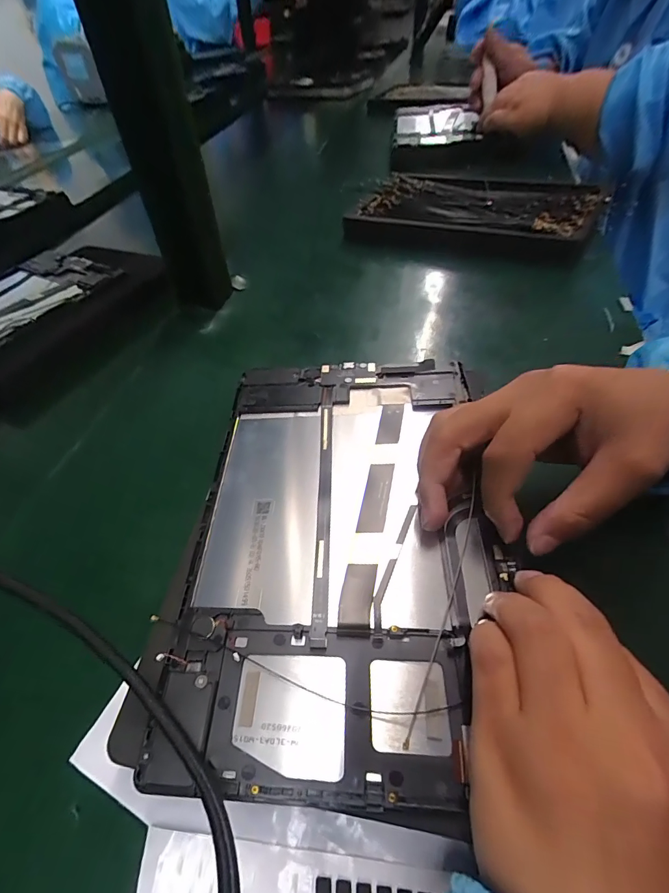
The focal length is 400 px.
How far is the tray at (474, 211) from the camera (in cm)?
44.6
